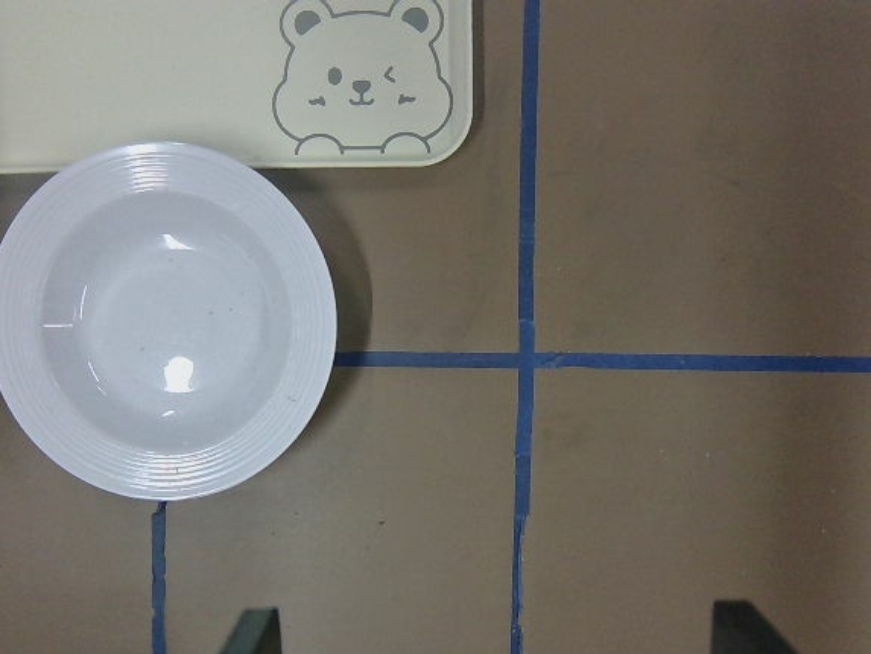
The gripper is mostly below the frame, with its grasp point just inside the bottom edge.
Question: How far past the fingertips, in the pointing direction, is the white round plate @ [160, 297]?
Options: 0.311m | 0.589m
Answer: 0.311m

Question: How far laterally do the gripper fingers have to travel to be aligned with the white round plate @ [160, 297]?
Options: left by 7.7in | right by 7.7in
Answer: left by 7.7in

